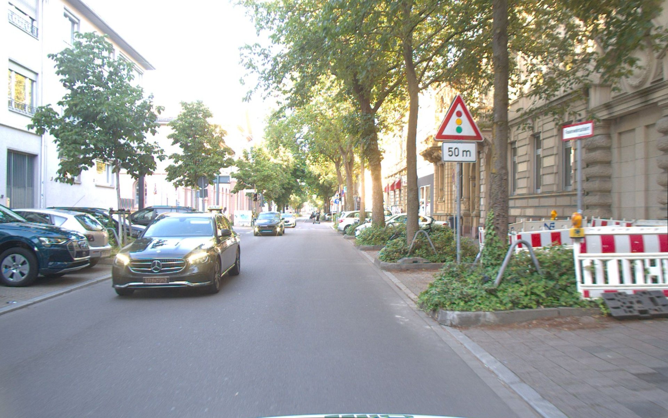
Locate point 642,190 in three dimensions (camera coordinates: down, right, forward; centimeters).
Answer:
(-38, 791, 1469)

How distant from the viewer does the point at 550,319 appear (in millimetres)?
7465

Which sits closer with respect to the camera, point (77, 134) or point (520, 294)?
point (520, 294)

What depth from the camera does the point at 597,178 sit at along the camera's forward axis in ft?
53.8

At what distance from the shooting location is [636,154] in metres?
15.1

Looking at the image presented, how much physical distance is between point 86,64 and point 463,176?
20.0 m

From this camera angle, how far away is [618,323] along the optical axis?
7.32 m

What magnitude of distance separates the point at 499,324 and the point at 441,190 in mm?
30201

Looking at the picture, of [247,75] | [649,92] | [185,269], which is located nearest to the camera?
[185,269]

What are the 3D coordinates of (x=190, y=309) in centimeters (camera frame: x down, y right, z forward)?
(156, -236, 893)

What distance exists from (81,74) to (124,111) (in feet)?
8.19

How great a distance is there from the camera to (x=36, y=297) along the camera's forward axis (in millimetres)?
10131

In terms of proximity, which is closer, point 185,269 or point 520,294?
point 520,294

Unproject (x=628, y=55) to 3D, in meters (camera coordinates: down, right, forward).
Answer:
(-2.19, 4.43, 8.60)

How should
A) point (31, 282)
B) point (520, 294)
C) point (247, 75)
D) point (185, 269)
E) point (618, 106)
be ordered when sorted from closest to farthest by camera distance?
point (520, 294) → point (185, 269) → point (31, 282) → point (618, 106) → point (247, 75)

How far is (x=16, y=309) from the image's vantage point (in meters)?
8.99

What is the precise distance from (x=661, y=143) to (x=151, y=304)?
1174 centimetres

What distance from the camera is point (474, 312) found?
7520 millimetres

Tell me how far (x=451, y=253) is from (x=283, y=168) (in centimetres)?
6316

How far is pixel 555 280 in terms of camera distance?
25.9 feet

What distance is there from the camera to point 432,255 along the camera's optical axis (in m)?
15.5

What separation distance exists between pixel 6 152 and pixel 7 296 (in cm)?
1322

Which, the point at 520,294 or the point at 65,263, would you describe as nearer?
the point at 520,294
